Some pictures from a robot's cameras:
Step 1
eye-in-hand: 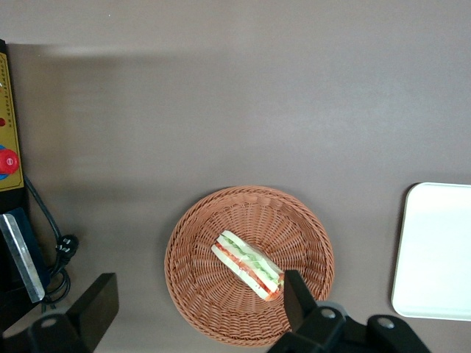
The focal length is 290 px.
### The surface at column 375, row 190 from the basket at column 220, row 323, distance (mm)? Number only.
380

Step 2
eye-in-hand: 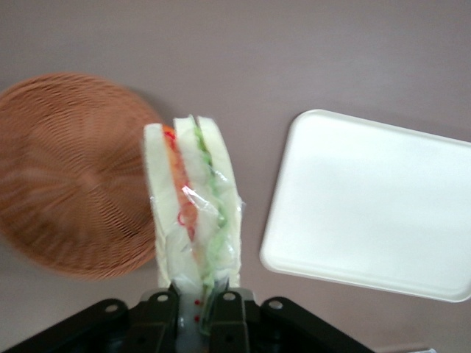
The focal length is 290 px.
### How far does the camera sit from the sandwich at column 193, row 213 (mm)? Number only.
157

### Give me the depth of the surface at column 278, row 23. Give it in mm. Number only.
396

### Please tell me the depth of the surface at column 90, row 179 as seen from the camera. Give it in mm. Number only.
434

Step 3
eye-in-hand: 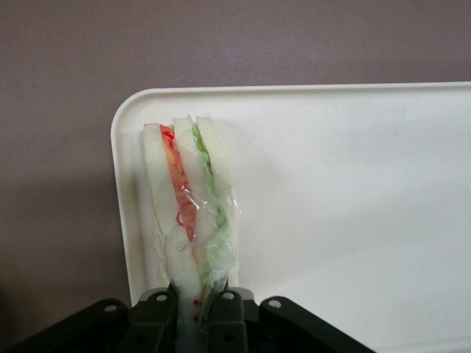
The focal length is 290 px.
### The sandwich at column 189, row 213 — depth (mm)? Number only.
154

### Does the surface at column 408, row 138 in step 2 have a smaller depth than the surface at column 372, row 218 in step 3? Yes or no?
no

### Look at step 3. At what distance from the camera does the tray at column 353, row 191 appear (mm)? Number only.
244

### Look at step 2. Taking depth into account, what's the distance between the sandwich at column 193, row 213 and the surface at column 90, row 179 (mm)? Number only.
342

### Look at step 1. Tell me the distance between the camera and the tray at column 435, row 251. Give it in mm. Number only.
540

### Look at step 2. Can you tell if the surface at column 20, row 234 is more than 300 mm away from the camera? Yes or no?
yes

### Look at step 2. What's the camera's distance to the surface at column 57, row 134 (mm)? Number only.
417

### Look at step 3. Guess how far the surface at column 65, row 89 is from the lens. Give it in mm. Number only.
206

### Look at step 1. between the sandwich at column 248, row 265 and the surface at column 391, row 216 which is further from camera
surface at column 391, row 216

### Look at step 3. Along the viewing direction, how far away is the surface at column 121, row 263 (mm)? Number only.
235

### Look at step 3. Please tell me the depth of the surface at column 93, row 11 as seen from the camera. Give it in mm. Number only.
199

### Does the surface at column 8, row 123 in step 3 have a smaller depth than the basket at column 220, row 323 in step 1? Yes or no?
yes

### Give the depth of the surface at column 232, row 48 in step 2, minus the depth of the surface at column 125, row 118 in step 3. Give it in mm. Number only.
194

